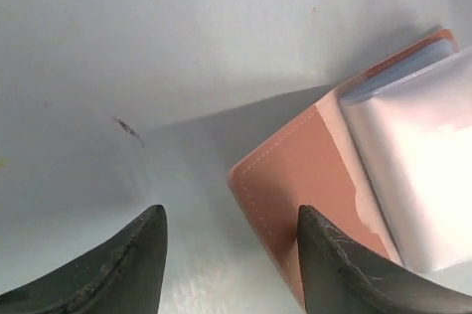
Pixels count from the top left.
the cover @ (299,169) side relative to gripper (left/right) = right
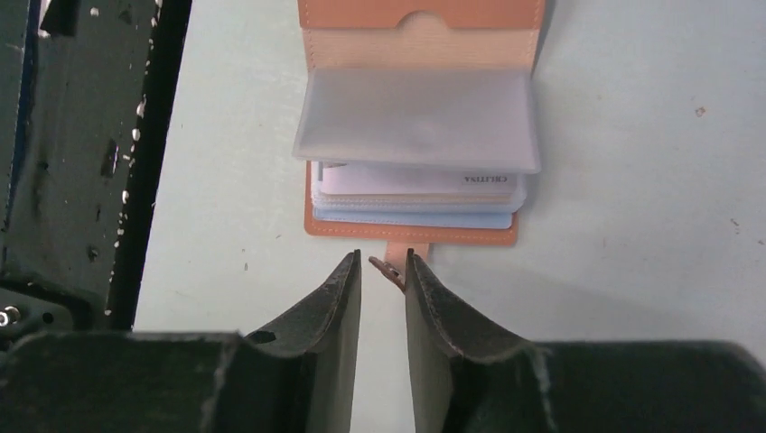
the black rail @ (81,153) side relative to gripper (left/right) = left
